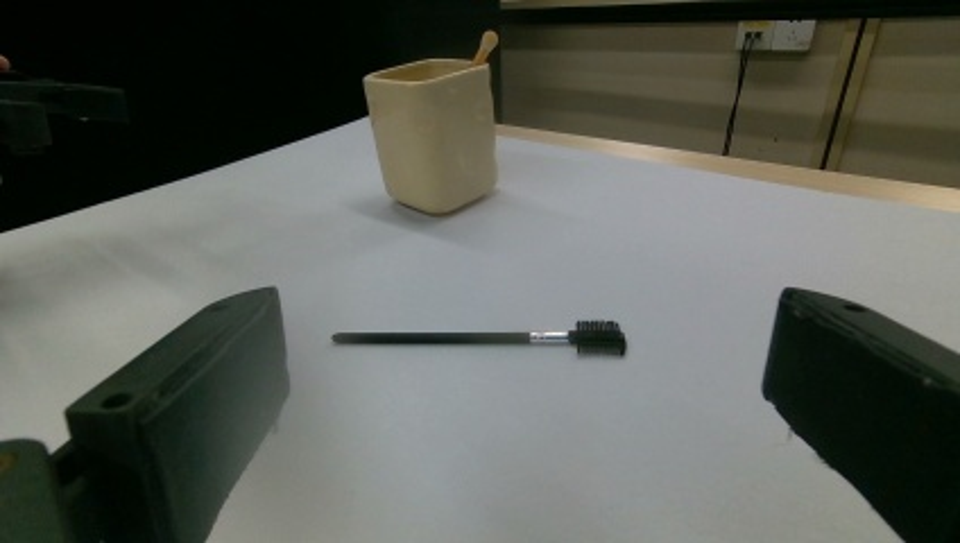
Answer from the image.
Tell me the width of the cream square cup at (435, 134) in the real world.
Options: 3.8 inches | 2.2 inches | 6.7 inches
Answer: 3.8 inches
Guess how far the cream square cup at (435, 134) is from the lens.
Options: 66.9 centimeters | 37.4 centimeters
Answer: 37.4 centimeters
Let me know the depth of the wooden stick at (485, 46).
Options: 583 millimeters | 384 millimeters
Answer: 384 millimeters
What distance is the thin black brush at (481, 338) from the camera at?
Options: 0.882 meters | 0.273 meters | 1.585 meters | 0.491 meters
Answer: 0.273 meters
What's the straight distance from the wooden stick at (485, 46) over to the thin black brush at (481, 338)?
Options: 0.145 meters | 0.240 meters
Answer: 0.240 meters
